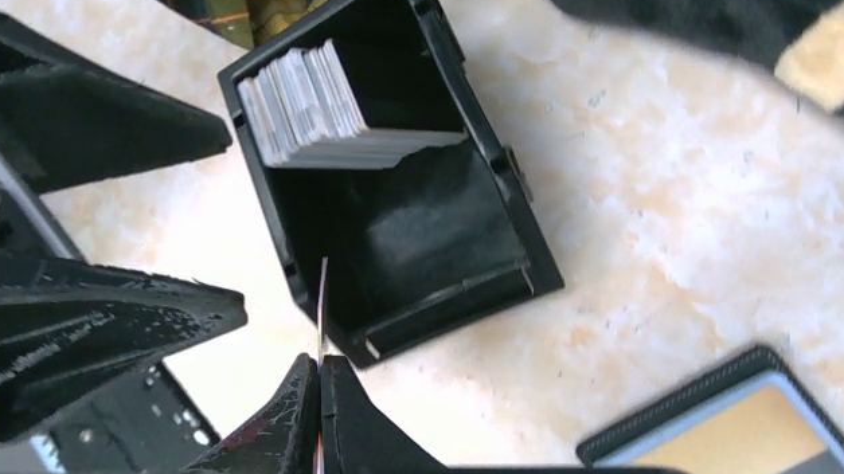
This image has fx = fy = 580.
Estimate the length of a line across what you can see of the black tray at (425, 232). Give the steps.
Actual span ≈ 18.0 cm
Edges: (315, 10), (446, 331)
Apparent span = √((446 - 315)² + (331 - 10)²) = 347 px
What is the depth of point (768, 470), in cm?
26.2
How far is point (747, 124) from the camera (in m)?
0.286
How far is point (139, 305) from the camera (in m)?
0.145
